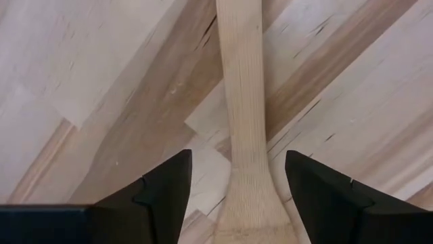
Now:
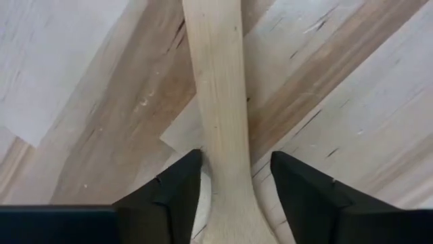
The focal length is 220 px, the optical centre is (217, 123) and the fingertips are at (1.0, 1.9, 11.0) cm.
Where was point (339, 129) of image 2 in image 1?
[334, 118]
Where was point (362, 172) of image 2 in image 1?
[356, 156]
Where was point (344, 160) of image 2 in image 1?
[340, 144]
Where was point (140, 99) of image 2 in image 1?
[170, 88]
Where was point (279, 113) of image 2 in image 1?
[285, 103]
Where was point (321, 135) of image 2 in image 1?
[319, 123]
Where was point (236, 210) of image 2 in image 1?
[251, 182]
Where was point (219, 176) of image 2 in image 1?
[238, 152]
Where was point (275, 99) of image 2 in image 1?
[281, 92]
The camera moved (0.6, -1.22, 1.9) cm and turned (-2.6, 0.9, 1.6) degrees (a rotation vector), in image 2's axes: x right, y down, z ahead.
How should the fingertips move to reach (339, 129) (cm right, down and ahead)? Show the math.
In image 1: (334, 118)
Lens distortion: small
Without the rotation = (334, 118) rotated by (2.6, -0.9, -1.6) degrees = (330, 105)
Disparity in y = 105 − 129 = -24 px
Pixels from centre = 105 − 123 = -18 px
Depth = (focal length × move down − pixels from centre × move ahead) / disparity = (220 × (-1.22) − (-18) × 1.9) / (-24) = (-268.4 − (-34.2)) / (-24) = -234.2 / (-24) = 9.8 cm
Right of the camera = (x − centre x) × depth / focal length = (339 − 217) × 9.8 / 220 = 5.4 cm
Down from the camera = (y − centre y) × depth / focal length = (129 − 123) × 9.8 / 220 = 0.3 cm
From the fingertips = (right, down, depth) − fingertips = (5.4, 0.3, 9.8) − (1.0, 1.9, 11.0) = (4.4, -1.6, -1.2) cm
Between the fingers? no
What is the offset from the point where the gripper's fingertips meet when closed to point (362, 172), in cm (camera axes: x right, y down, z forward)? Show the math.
In image 1: (356, 156)
Lens distortion: small
Without the rotation = (356, 156) rotated by (2.6, -0.9, -1.6) degrees = (351, 142)
Disparity in y = 142 − 172 = -30 px
Pixels from centre = 142 − 123 = 19 px
Depth = (focal length × move down − pixels from centre × move ahead) / disparity = (220 × (-1.22) − 19 × 1.9) / (-30) = (-268.4 − 36.1) / (-30) = -304.5 / (-30) = 10.2 cm
Right of the camera = (x − centre x) × depth / focal length = (362 − 217) × 10.2 / 220 = 6.7 cm
Down from the camera = (y − centre y) × depth / focal length = (172 − 123) × 10.2 / 220 = 2.3 cm
From the fingertips = (right, down, depth) − fingertips = (6.7, 2.3, 10.2) − (1.0, 1.9, 11.0) = (5.7, 0.4, -0.8) cm
Between the fingers? no
